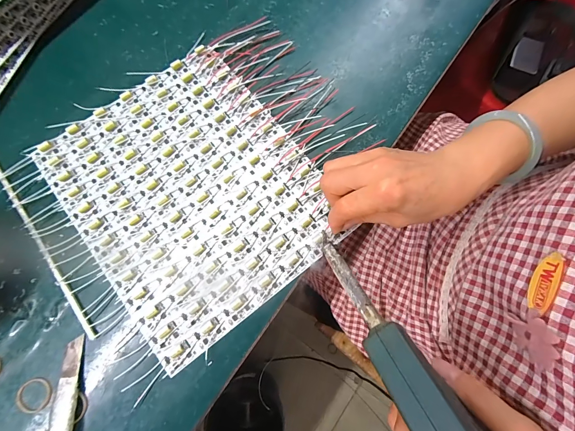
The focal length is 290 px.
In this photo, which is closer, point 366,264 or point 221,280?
point 221,280

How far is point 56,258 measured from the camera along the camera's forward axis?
0.958ft

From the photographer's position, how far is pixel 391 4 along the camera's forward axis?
36.4cm

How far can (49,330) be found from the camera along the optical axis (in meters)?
0.279

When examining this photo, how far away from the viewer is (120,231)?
0.981 feet

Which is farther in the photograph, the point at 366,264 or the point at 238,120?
the point at 366,264

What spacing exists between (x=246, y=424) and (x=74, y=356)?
701 millimetres

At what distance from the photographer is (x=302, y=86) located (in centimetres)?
34.1

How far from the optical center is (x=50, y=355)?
0.275 metres

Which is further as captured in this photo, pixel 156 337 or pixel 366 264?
pixel 366 264

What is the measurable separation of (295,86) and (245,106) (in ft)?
0.216

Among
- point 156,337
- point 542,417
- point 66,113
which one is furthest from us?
point 66,113

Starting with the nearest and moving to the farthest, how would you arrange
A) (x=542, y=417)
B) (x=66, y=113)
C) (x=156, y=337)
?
(x=542, y=417)
(x=156, y=337)
(x=66, y=113)

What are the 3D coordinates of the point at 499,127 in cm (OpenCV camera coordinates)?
(19.1, -8.0, 25.8)

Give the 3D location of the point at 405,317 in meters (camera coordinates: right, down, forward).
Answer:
(0.146, 0.126, 0.354)

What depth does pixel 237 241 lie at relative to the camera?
29.8cm

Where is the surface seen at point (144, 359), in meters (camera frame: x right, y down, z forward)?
(-0.135, 0.136, 0.270)

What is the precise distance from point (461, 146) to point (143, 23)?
39.9 cm

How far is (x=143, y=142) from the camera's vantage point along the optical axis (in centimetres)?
32.3

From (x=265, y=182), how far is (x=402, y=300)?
23.0 centimetres

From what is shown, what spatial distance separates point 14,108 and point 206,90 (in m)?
0.220

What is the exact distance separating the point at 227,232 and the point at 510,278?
251mm

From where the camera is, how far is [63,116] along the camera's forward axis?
0.327 metres
